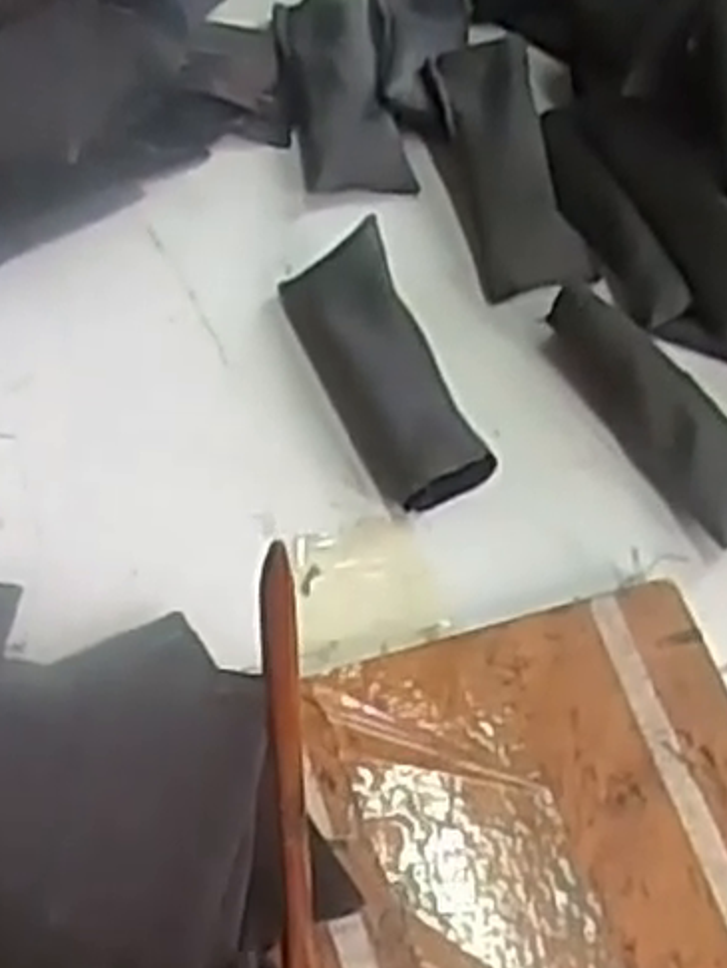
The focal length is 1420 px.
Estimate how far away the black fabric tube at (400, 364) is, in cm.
48.6
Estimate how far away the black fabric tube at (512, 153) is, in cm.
53.6
